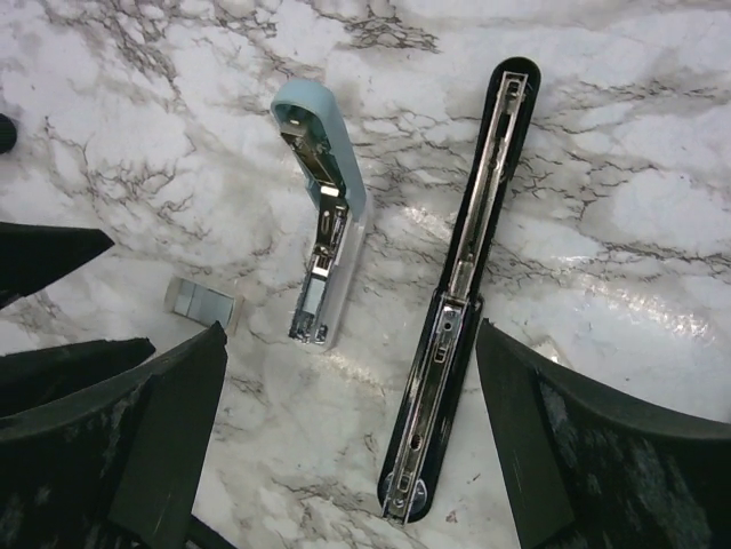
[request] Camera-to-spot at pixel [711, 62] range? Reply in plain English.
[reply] In camera coordinates, the spot at pixel [711, 62] has a depth of 250 mm.
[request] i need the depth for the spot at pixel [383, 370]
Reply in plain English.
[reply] The spot at pixel [383, 370] has a depth from the camera of 299 mm.
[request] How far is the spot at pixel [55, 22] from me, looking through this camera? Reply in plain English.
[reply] The photo places the spot at pixel [55, 22] at a depth of 386 mm.
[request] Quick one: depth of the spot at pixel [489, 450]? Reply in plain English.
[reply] In this image, the depth of the spot at pixel [489, 450] is roughly 278 mm.
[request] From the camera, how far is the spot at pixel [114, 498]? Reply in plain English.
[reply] The distance from the camera to the spot at pixel [114, 498] is 83 mm.
